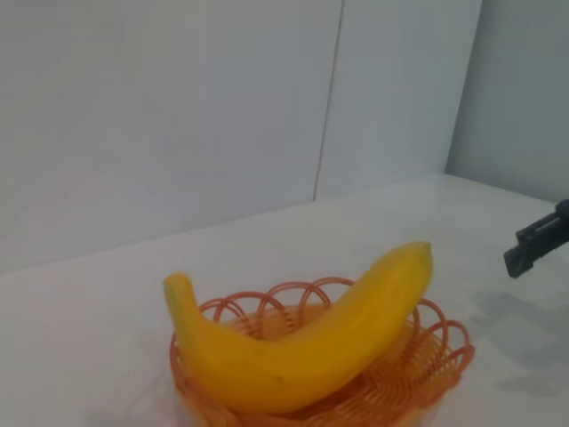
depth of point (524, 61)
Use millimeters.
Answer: The camera is 864 mm from point (524, 61).
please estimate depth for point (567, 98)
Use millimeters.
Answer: Looks like 828 mm.
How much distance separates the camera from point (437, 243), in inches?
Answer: Around 24.0 in.
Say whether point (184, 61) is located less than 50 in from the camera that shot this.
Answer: yes
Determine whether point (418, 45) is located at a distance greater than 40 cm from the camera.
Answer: yes
